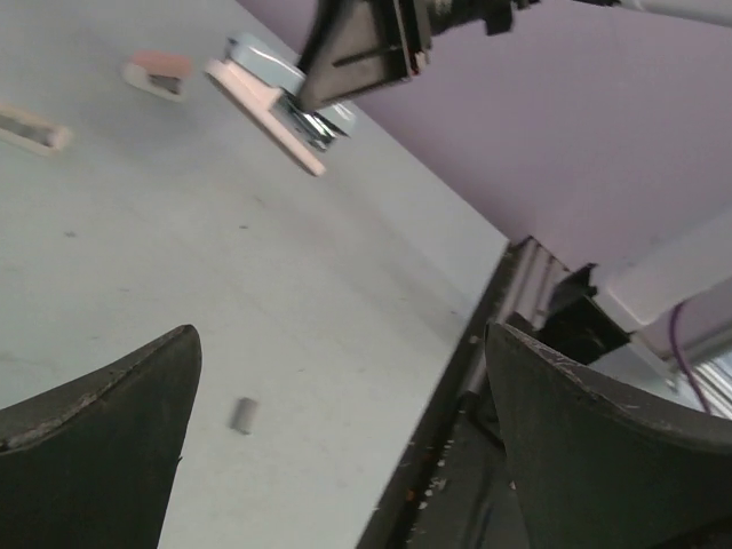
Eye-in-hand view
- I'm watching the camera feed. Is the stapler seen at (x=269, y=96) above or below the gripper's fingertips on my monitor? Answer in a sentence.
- The stapler seen at (x=269, y=96) appears above the gripper's fingertips in the picture.
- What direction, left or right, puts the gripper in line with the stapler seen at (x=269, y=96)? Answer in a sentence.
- To center on the stapler seen at (x=269, y=96), the arm must translate left.
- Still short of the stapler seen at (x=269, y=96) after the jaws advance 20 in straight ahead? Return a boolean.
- False
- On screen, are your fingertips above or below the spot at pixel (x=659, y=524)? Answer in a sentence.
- The fingertips appear above the spot at pixel (x=659, y=524) in the picture.
